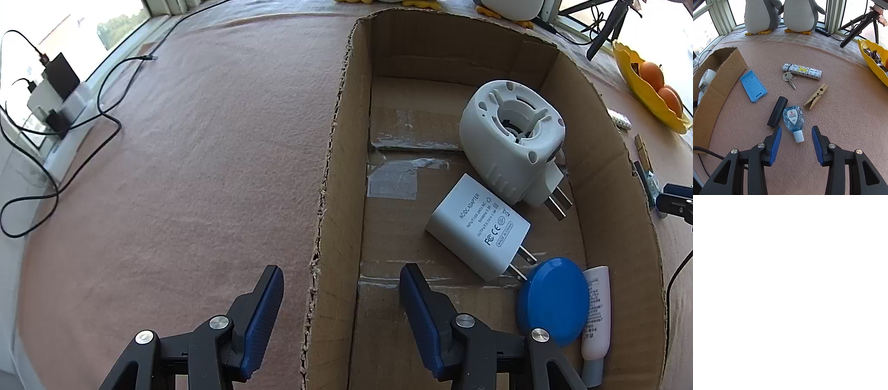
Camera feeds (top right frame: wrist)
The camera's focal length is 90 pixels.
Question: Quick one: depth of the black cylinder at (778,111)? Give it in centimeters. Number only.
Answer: 14.1

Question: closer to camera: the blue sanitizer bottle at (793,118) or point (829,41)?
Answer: blue sanitizer bottle at (793,118)

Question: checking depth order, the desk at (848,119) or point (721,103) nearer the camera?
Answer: desk at (848,119)

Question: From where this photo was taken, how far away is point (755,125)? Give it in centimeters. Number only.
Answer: 14.7

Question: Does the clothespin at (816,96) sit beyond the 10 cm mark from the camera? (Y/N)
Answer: Y

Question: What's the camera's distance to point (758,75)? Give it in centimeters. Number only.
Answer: 19.8

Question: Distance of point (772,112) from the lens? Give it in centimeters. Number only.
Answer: 14.3

